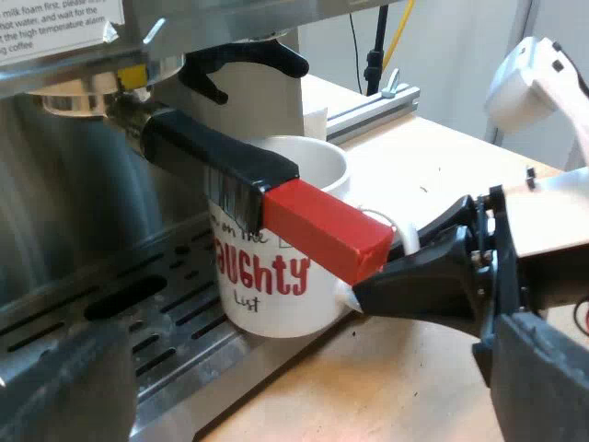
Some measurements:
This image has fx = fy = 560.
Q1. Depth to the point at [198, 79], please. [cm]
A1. 31.2 centimeters

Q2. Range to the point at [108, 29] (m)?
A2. 0.199 meters

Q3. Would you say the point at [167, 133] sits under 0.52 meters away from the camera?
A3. yes

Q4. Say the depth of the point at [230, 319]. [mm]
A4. 339 millimeters

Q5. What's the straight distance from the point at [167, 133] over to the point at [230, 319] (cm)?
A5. 14.3 centimeters

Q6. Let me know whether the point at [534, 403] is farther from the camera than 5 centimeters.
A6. yes

